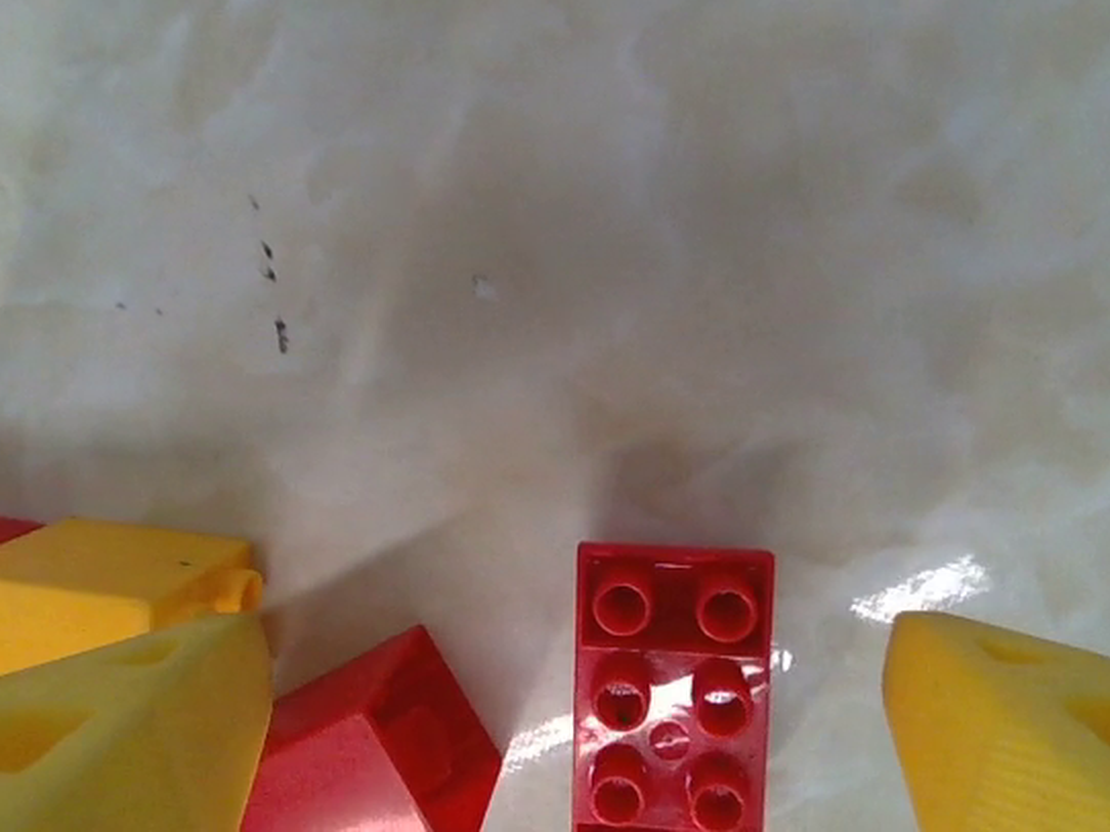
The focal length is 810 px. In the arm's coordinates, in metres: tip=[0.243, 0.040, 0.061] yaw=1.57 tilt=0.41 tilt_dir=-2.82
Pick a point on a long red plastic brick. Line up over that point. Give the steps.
Long red plastic brick: at (676, 621)
Going straight down, the gripper lands at: (609, 549)
Offset right in the image ~ 0.011 m
Offset up in the image ~ -0.011 m
Image right, in the arm's axes = (cos(yaw), sin(yaw)) = (cos(1.57), sin(1.57)) = (0.001, 1.000)
Image up, in the arm's axes = (-sin(yaw), cos(yaw)) = (-1.000, 0.001)
Move = offset right * image right + offset up * image up = 0.011 * (0.001, 1.000) + (-0.011) * (-1.000, 0.001) = (0.011, 0.011) m
New position = tip + move = (0.243, 0.040) + (0.011, 0.011) = (0.254, 0.051) m
Length of the move = sqrt(0.011**2 + 0.011**2) = 0.016 m
Lined up before moving (within 0.02 m)? 0.016 < 0.02, so yes
